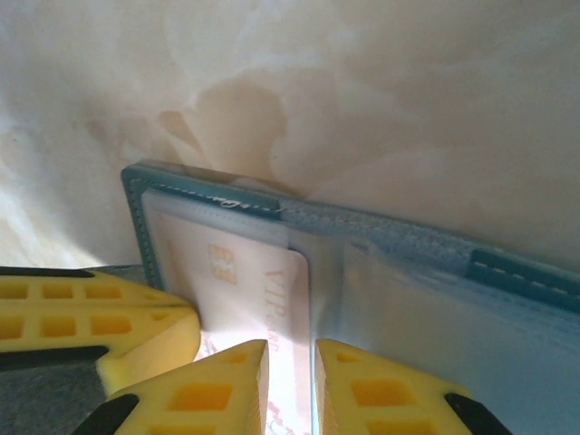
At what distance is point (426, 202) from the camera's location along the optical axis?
0.07m

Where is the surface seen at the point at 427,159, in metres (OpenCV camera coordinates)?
(0.026, -0.011, 0.066)

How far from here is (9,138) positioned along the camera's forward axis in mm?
145

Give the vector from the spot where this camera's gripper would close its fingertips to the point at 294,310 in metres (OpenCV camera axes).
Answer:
(0.000, -0.012, 0.000)

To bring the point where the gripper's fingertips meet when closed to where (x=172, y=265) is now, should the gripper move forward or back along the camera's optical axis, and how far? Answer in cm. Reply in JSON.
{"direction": "forward", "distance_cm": 2.1}

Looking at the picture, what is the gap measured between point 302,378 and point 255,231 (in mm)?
47

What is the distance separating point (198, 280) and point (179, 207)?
24 millimetres

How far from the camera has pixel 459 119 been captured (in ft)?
0.20

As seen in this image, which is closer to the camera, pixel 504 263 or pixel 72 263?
pixel 504 263

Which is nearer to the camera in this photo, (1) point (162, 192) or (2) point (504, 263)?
(2) point (504, 263)

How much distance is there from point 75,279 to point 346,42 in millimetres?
104

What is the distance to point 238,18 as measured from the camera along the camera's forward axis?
2.84 inches

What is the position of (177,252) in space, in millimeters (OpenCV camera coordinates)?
(-35, 10, 110)

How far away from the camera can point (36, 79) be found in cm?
11.7

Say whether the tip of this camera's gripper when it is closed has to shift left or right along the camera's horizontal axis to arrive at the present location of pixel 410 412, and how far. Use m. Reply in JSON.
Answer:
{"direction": "right", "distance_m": 0.019}

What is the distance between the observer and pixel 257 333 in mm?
105

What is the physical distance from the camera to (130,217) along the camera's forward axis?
0.413 feet

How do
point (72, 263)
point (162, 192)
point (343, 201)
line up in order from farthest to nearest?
point (72, 263) → point (162, 192) → point (343, 201)

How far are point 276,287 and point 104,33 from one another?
3.17 inches

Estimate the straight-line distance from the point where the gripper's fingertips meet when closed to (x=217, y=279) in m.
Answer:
0.03

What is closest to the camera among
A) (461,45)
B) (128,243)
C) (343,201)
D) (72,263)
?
(461,45)

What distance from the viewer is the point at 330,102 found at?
7.1cm

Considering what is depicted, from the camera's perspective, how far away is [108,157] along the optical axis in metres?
0.12

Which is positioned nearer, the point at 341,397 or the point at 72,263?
the point at 341,397

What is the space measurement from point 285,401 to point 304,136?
0.09 meters

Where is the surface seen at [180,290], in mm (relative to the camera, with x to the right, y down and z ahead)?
(-36, 23, 118)

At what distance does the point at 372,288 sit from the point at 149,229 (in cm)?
7.3
